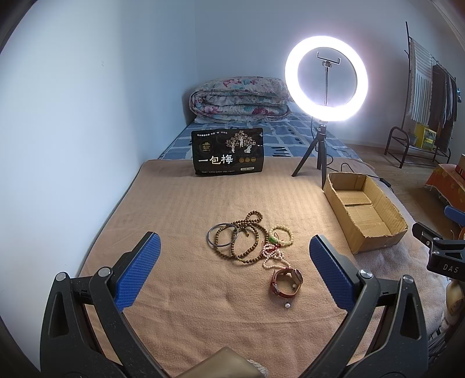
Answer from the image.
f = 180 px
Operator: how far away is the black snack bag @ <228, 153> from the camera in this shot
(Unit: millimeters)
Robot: ~581 mm
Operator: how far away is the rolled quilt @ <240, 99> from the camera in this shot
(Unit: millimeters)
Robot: ~1136 mm
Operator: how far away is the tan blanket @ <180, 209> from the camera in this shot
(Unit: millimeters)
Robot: ~468 mm
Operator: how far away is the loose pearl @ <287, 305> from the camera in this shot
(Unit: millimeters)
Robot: ~246 mm
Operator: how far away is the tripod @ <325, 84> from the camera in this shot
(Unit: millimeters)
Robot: ~408 mm
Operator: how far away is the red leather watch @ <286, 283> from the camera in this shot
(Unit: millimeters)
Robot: ~286 mm
